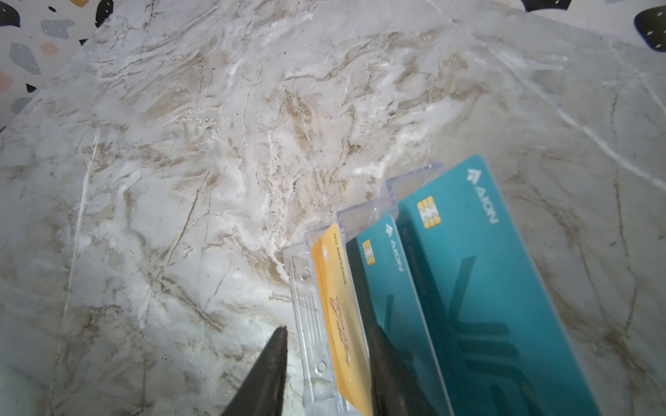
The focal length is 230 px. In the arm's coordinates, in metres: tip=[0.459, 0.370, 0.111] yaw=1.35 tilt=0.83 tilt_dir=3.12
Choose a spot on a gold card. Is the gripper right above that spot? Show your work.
Gold card: pixel (335, 288)
Where the gripper would land: (340, 328)
Offset right in the image: about -0.002 m
Offset up in the image: about 0.019 m
Image right, in the arm's axes = (cos(yaw), sin(yaw)) = (cos(1.35), sin(1.35)) = (0.219, 0.976)
Image up, in the arm's axes = (-sin(yaw), cos(yaw)) = (-0.976, 0.219)
Move = offset right * image right + offset up * image up = -0.002 * (0.219, 0.976) + 0.019 * (-0.976, 0.219) = (-0.019, 0.002) m
Goal = tip + move = (0.459, 0.370) + (-0.019, 0.002) = (0.440, 0.372) m
Length of the move = sqrt((-0.019)^2 + 0.002^2) = 0.019 m
Lined up (within 0.02 m)? 0.019 < 0.02, so yes
